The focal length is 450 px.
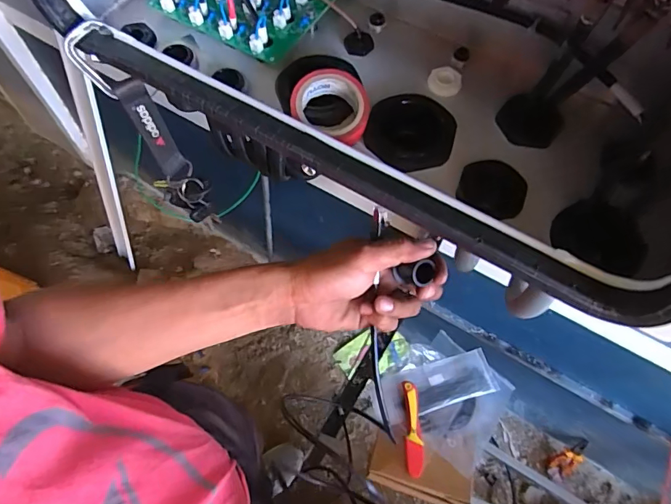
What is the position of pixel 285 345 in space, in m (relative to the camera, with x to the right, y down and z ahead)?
(-0.171, 0.318, 1.532)

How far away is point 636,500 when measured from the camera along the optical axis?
139.7 centimetres

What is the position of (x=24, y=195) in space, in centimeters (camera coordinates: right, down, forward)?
(-124.0, -22.3, 178.4)

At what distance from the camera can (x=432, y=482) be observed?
0.884 meters

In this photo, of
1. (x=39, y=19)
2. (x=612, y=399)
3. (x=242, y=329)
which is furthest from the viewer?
(x=39, y=19)

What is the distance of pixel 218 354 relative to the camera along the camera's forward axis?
4.950 feet

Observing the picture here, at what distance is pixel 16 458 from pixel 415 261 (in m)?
0.296

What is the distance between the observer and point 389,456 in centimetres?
90.6

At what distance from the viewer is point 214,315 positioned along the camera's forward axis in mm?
398

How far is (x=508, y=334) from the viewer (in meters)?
1.074

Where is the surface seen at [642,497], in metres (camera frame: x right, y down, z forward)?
(0.950, 0.758, 1.390)

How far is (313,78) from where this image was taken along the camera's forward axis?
294 mm

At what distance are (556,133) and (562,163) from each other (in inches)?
0.86

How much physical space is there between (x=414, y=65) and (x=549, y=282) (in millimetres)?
200

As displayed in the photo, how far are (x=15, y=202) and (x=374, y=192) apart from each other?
2.004 meters

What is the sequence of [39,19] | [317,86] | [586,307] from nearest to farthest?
[586,307]
[317,86]
[39,19]

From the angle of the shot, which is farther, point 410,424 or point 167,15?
point 410,424

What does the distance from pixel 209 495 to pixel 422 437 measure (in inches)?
26.10

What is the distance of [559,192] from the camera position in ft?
0.973

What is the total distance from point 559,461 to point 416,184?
4.966ft

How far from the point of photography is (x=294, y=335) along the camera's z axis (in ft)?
5.034

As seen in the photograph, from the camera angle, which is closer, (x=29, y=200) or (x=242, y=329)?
(x=242, y=329)

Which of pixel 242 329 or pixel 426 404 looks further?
pixel 426 404
